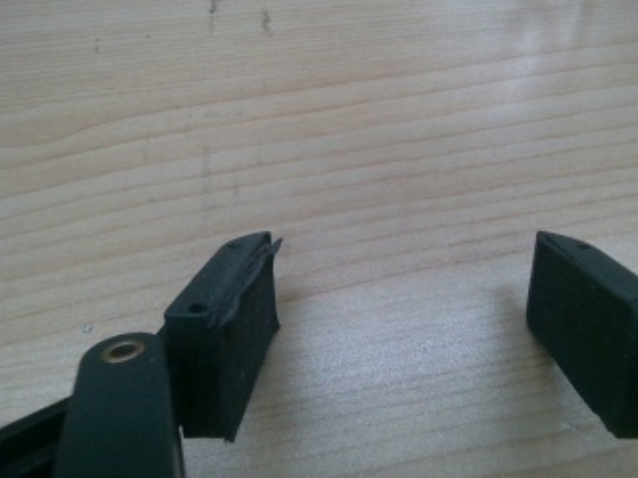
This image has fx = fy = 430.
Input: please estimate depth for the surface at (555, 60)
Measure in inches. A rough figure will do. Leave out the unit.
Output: 6
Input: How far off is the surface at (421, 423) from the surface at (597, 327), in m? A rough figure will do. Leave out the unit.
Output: 0.05
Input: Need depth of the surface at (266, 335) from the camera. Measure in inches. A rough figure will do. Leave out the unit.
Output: 3
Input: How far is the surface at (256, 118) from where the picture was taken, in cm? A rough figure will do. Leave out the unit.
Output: 15
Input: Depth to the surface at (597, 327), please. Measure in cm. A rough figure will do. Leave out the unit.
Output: 7
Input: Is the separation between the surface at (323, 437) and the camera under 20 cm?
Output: Yes.
